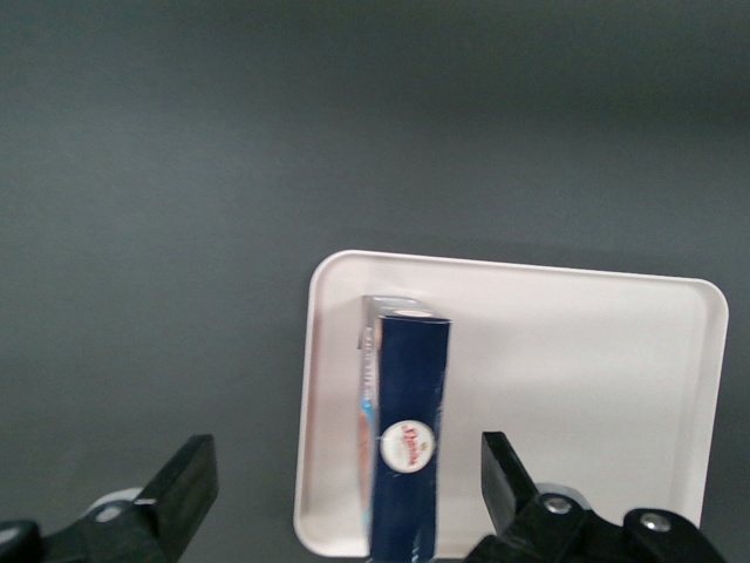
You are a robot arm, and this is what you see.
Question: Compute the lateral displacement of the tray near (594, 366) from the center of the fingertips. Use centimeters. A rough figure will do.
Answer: right 21 cm

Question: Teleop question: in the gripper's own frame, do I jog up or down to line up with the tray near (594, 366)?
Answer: down

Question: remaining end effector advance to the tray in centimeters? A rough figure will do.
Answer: 24 cm

